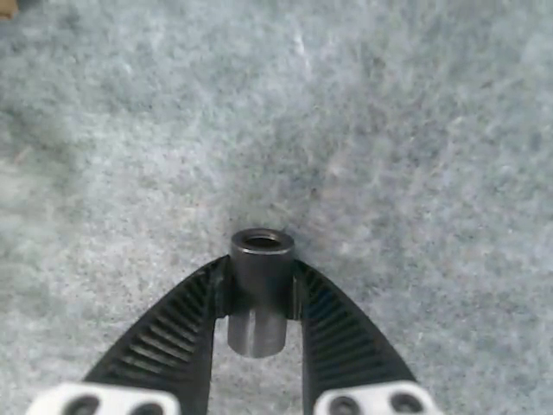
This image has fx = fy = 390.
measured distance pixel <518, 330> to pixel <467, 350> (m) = 0.02
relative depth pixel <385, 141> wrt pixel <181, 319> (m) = 0.02
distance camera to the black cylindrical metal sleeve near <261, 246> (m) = 0.11
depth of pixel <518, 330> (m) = 0.13
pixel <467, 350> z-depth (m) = 0.14
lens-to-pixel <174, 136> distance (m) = 0.12
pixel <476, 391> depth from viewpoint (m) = 0.14
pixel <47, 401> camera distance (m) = 0.07
